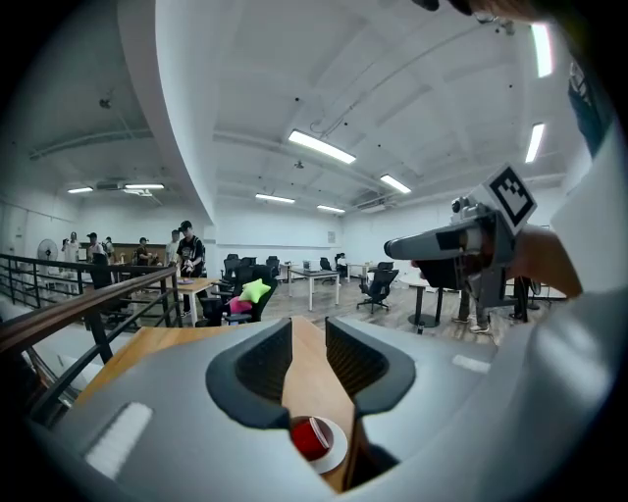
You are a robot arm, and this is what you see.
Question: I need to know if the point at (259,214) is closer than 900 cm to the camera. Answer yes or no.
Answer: yes

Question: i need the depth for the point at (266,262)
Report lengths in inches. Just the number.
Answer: 229.5

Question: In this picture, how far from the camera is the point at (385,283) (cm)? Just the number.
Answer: 270.9

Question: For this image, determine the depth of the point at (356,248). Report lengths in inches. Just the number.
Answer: 262.1

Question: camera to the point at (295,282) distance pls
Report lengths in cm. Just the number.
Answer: 593.3

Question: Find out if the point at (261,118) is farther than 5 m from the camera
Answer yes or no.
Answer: no

